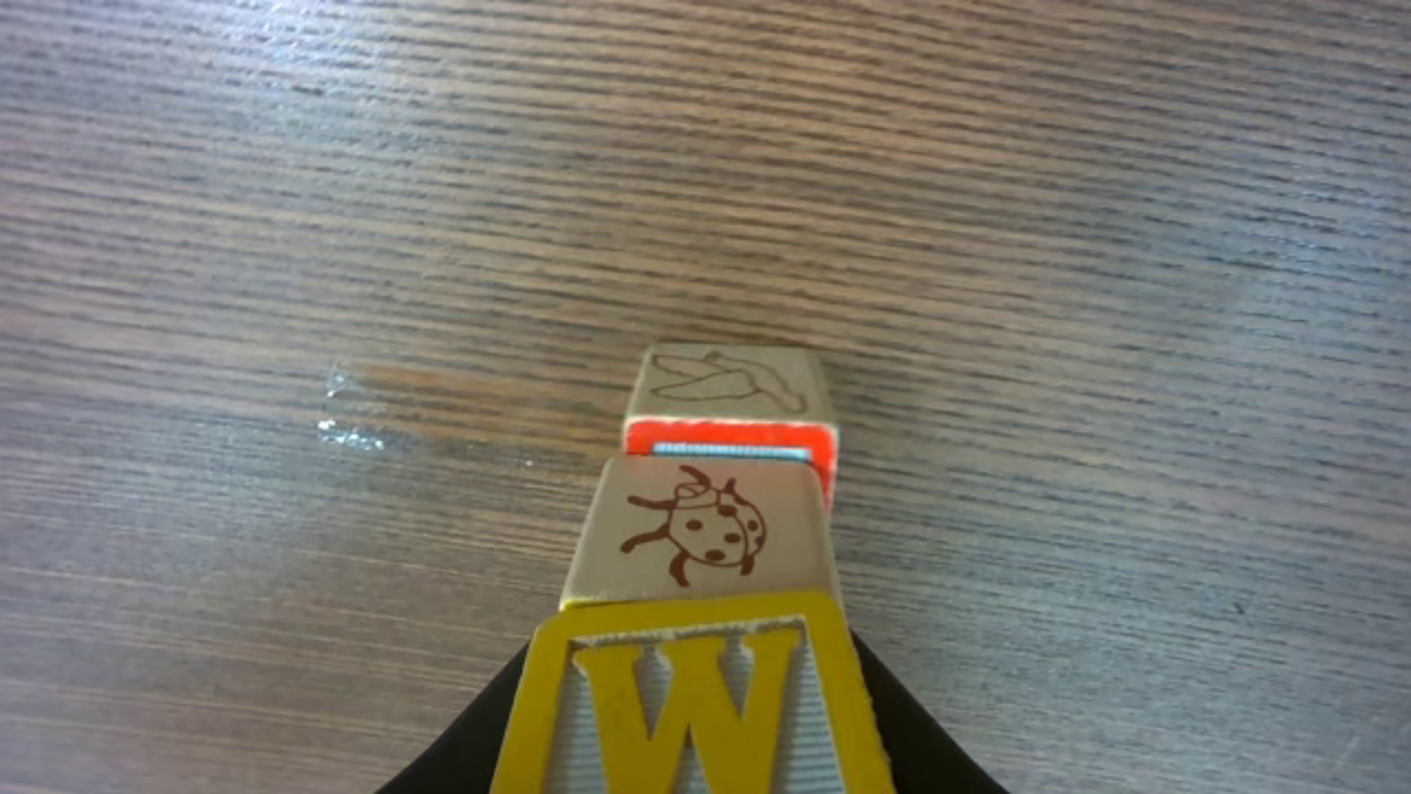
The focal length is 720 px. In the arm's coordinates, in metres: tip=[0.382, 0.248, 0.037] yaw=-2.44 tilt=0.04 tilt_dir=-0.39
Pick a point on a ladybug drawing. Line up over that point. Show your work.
Ladybug drawing: at (713, 528)
Where the gripper would land: (703, 485)
Error right in the picture ≈ 0.002 m
Error up in the picture ≈ 0.022 m, ignoring height (the point only appears below the landing spot because of the viewpoint)
Picture right, in the arm's axes = (cos(yaw), sin(yaw)) = (cos(-2.44), sin(-2.44)) = (-0.764, -0.645)
Picture up, in the arm's axes = (-sin(yaw), cos(yaw)) = (0.645, -0.764)
Move = error right × picture right + error up × picture up = 0.002 × (-0.764, -0.645) + 0.022 × (0.645, -0.764) = (0.013, -0.018) m
Goal = tip + move = (0.382, 0.248) + (0.013, -0.018) = (0.395, 0.230) m
Length of the move = √(0.013² + (-0.018)²) = 0.022 m
Lined up already (within 0.02 m)? 0.022 ≥ 0.02, so no
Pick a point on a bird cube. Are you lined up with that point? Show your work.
Bird cube: at (728, 398)
Where the gripper would land: (703, 485)
Error right in the picture ≈ 0.003 m
Error up in the picture ≈ 0.029 m
Picture right, in the arm's axes = (cos(yaw), sin(yaw)) = (cos(-2.44), sin(-2.44)) = (-0.764, -0.645)
Picture up, in the arm's axes = (-sin(yaw), cos(yaw)) = (0.645, -0.764)
Move = error right × picture right + error up × picture up = 0.003 × (-0.764, -0.645) + 0.029 × (0.645, -0.764) = (0.016, -0.024) m
Goal = tip + move = (0.382, 0.248) + (0.016, -0.024) = (0.398, 0.224) m
Length of the move = √(0.016² + (-0.024)²) = 0.029 m
Lined up (within 0.02 m)? 0.029 ≥ 0.02, so no
